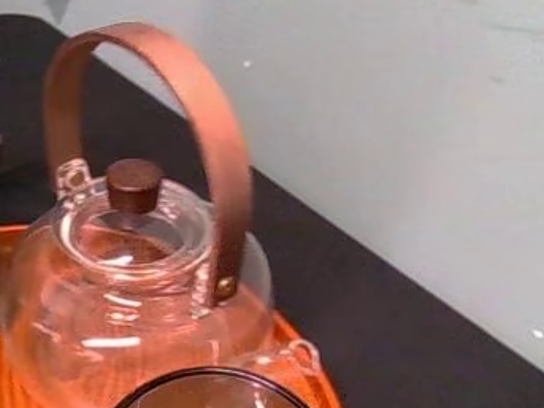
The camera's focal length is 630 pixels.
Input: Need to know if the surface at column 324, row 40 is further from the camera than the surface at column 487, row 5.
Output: Yes.
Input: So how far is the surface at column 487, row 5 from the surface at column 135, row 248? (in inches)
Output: About 9.0 inches.
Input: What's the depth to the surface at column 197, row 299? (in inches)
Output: About 10.7 inches.
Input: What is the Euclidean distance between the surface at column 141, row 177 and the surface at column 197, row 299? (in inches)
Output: About 2.4 inches.
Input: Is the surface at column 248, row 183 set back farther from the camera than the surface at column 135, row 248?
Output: No.
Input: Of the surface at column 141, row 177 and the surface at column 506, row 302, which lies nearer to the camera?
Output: The surface at column 141, row 177.
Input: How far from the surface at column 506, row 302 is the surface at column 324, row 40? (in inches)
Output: About 8.3 inches.
